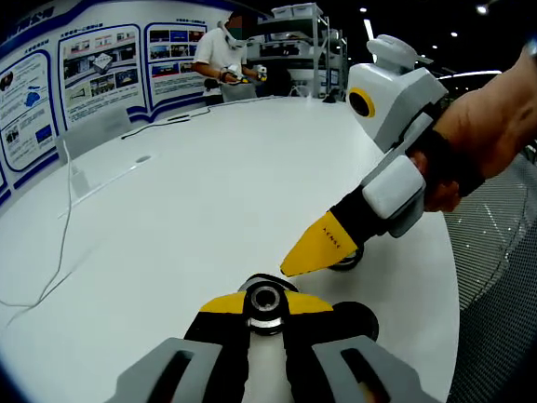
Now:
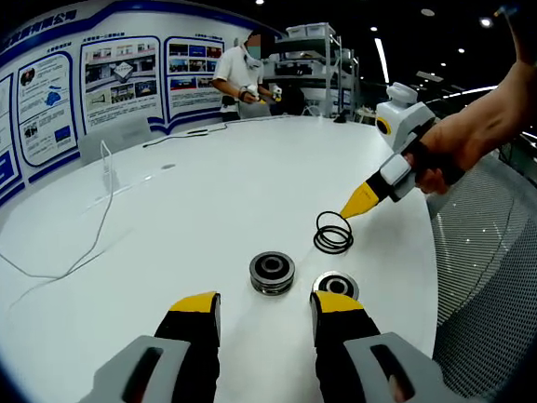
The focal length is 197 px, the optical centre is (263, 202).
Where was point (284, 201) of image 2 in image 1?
[272, 198]
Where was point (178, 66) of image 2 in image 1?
[159, 53]
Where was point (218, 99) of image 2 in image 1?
[201, 83]
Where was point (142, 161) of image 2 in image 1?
[117, 156]
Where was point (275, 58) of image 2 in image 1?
[260, 39]
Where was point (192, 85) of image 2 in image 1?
[174, 70]
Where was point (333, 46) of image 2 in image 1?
[321, 26]
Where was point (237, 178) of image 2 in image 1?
[217, 169]
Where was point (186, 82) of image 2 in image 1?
[168, 68]
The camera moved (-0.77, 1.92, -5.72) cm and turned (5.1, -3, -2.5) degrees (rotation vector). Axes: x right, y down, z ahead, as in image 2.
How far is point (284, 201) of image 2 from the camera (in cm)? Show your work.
Match in image 1: (272, 198)
Lens distortion: small
Corrected for the turn = (272, 198) rotated by (-5.1, 3, 2.5) degrees = (282, 216)
Disparity in y = 216 - 201 = 15 px
Pixels from centre = 216 - 202 = 14 px
Depth = (focal length · move down - pixels from centre · move ahead) / disparity = (197 · 1.92 - 14 · (-5.72)) / 15 = (378.24 - (-80.08)) / 15 = 458.32 / 15 = 30.6 cm
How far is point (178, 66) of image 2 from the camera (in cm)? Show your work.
Match in image 1: (159, 53)
Lens distortion: too large to triangulate
Depth ≈ 180.0 cm
